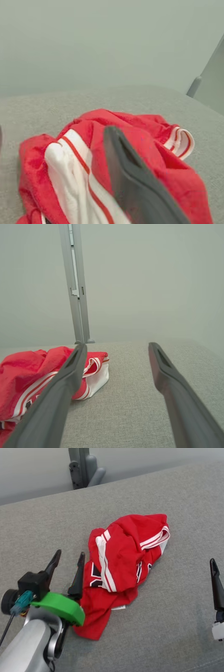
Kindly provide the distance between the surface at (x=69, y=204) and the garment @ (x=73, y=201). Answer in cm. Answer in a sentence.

In the real scene, the surface at (x=69, y=204) and the garment @ (x=73, y=201) are separated by 0.3 cm, point to point.

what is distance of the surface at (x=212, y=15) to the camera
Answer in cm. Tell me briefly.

The surface at (x=212, y=15) is at a depth of 108.8 cm.

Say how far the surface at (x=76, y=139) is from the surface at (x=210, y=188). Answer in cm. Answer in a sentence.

Going straight from the surface at (x=76, y=139) to the surface at (x=210, y=188) covers 19.8 cm.

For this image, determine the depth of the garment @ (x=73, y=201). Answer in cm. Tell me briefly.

The garment @ (x=73, y=201) appears at a camera distance of 18.4 cm.

